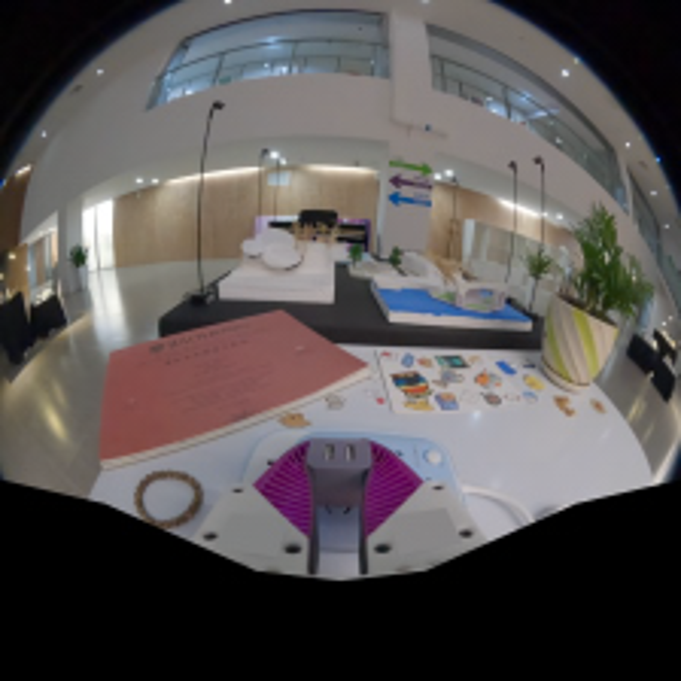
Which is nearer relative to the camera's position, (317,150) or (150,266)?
(317,150)

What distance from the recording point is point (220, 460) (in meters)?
0.22

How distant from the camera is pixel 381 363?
0.41 metres

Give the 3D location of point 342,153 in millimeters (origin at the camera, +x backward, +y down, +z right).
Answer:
(-3324, -2826, 18)

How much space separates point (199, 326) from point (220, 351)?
0.821 feet

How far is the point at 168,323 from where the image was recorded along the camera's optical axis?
0.58m

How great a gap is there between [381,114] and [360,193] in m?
2.27

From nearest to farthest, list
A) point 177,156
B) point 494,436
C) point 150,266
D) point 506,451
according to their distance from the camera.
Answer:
point 506,451
point 494,436
point 177,156
point 150,266

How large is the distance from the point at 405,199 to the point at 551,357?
10.356 ft

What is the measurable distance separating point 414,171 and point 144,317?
147.25 inches

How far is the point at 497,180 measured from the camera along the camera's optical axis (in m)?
3.12

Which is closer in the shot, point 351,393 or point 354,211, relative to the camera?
point 351,393

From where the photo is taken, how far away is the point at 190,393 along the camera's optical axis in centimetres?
29.3

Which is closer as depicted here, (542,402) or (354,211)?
(542,402)

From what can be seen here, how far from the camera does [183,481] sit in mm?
188

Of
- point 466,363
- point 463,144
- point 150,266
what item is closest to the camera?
point 466,363

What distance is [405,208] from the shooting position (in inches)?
117.57

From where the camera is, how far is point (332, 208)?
4.79 m

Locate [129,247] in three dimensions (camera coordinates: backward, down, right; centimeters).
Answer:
(-462.4, -225.4, -521.4)

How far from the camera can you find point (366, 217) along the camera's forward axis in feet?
16.05

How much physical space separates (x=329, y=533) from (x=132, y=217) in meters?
7.21

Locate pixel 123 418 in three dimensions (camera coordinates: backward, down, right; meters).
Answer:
(-0.227, 0.096, -0.265)

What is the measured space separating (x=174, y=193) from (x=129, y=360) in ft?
19.88
